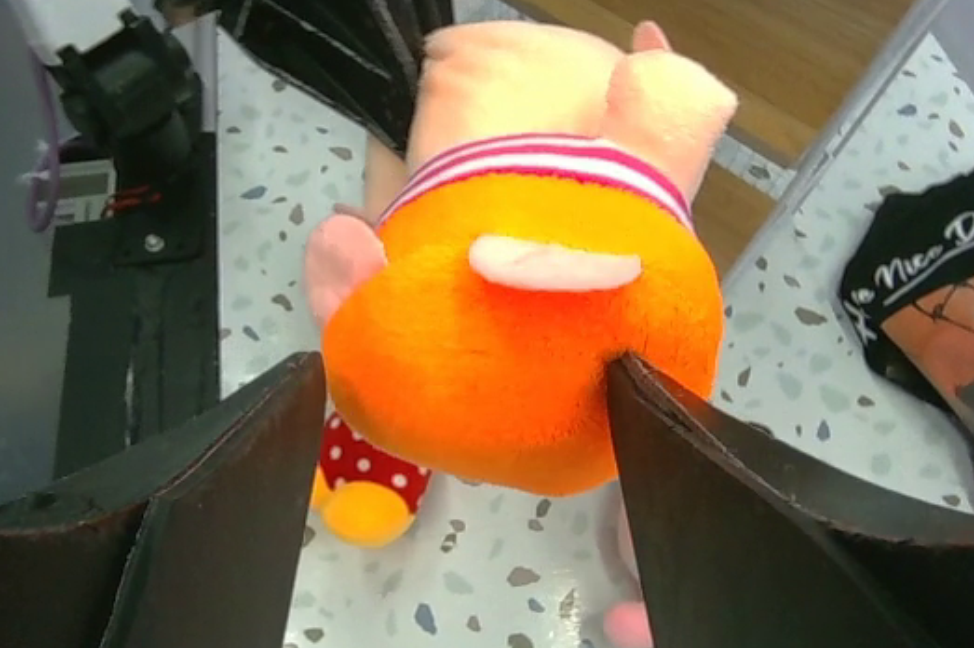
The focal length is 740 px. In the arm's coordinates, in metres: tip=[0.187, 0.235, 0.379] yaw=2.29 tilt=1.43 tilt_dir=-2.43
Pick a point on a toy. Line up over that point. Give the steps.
Toy: pixel (535, 252)
Spot straight below the gripper: (462, 365)
Gap right in the image ~ 0.013 m
Gap up in the image ~ 0.014 m
Image right, in the arm's axes = (cos(yaw), sin(yaw)) = (cos(2.29), sin(2.29)) = (-0.659, 0.752)
Image up, in the arm's axes = (-sin(yaw), cos(yaw)) = (-0.752, -0.659)
Move = gap right * image right + gap up * image up = 0.013 * (-0.659, 0.752) + 0.014 * (-0.752, -0.659) = (-0.019, 0.001) m
New position = tip + move = (0.187, 0.235) + (-0.019, 0.001) = (0.168, 0.236) m
Distance to move = sqrt((-0.019)**2 + 0.001**2) = 0.019 m
Lined up already (within 0.02 m)? 0.019 < 0.02, so yes
